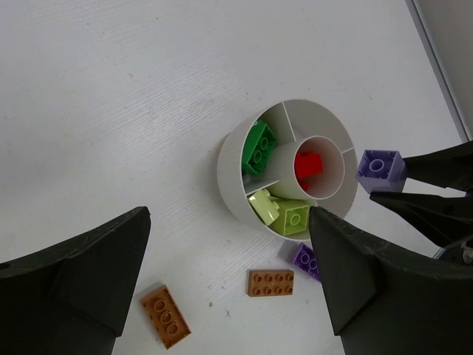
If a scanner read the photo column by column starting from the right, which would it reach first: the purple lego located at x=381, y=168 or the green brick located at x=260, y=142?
The purple lego.

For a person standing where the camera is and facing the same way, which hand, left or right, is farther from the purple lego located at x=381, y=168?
Left.

